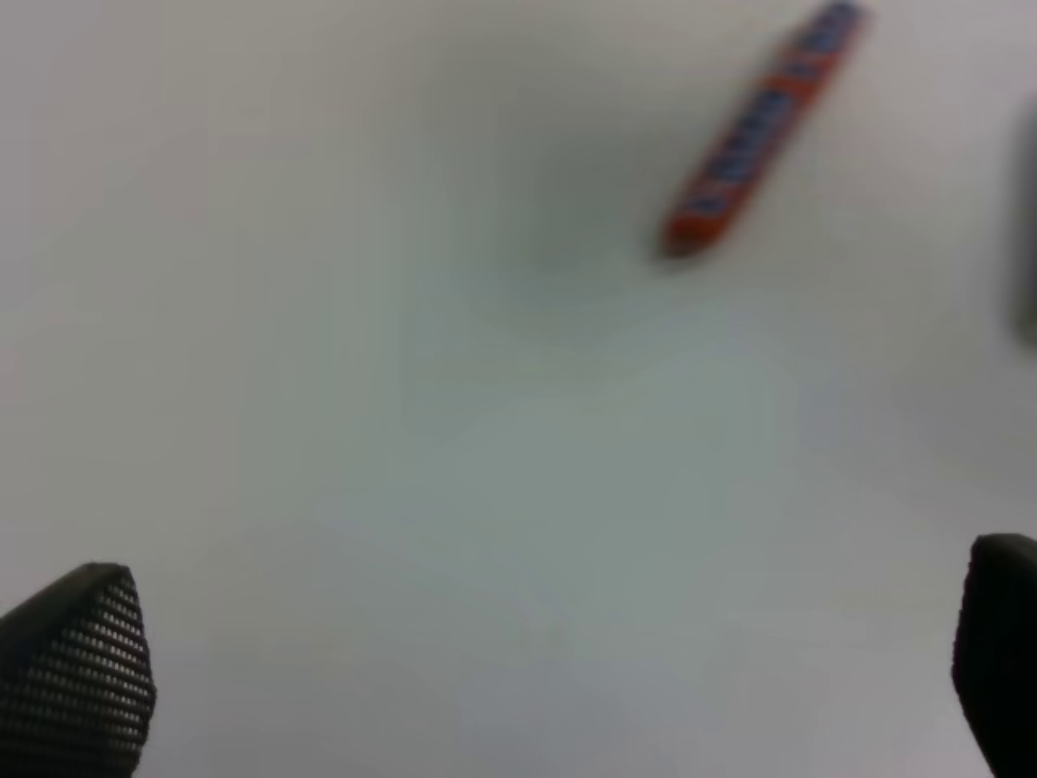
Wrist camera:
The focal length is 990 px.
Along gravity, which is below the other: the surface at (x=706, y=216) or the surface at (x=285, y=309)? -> the surface at (x=285, y=309)
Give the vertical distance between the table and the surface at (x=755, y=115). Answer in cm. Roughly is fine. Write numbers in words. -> three centimetres
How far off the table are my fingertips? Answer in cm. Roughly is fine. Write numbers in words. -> twenty-five centimetres
